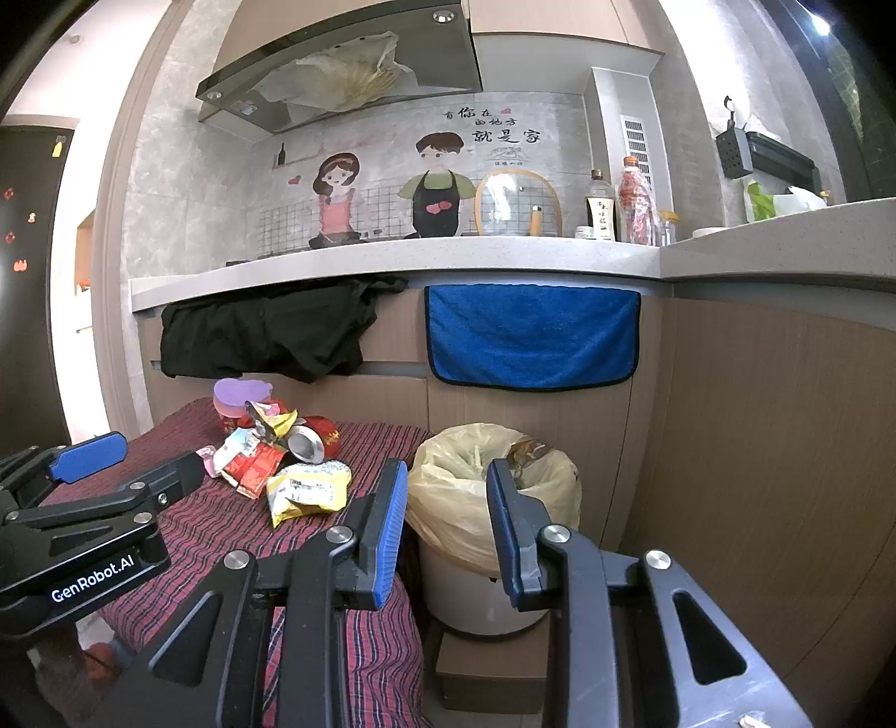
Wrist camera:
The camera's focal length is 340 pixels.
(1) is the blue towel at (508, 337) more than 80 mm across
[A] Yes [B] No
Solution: [A]
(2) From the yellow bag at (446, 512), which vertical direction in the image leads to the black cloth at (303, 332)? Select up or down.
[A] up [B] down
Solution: [A]
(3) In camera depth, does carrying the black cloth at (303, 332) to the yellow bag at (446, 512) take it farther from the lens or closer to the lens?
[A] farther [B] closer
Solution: [B]
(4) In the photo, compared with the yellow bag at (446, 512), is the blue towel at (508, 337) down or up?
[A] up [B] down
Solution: [A]
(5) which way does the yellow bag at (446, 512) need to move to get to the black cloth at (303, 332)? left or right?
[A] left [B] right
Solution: [A]
